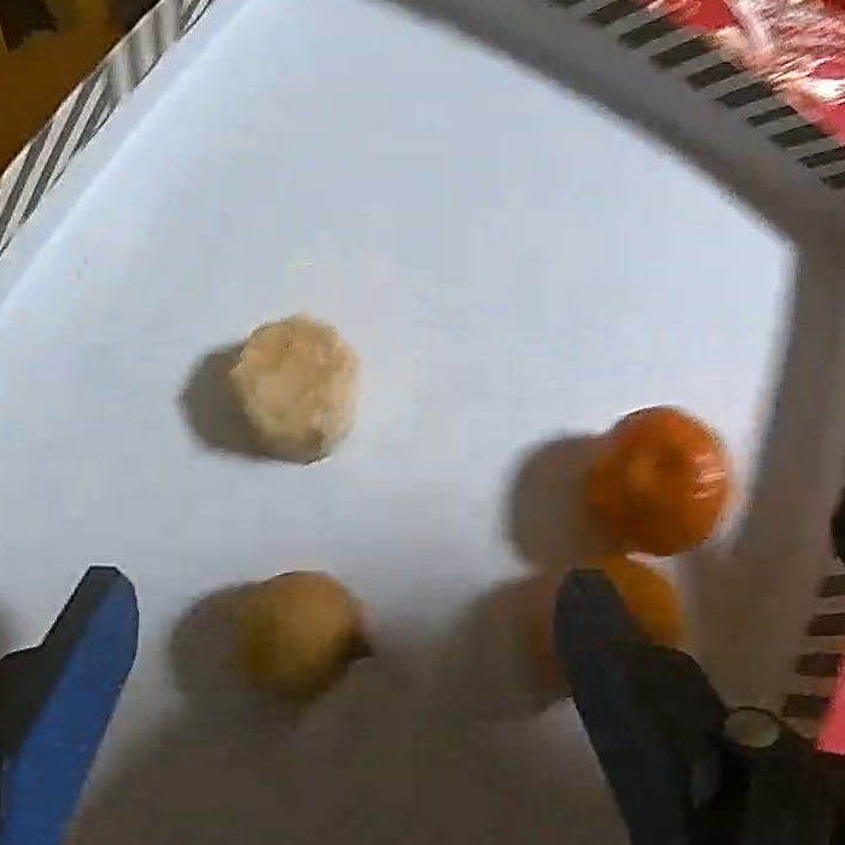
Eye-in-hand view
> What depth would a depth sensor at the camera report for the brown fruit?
Somewhere near 5.4 inches.
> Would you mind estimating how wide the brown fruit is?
That'd be about 1.1 inches.
